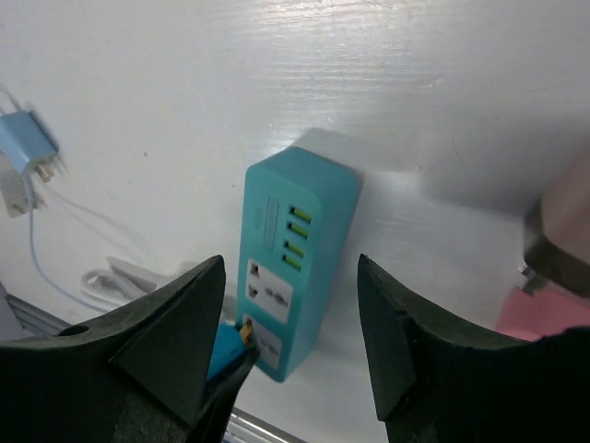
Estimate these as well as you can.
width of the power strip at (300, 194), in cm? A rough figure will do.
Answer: I'd say 6 cm.
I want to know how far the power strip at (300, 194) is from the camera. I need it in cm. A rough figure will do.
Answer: Roughly 16 cm.
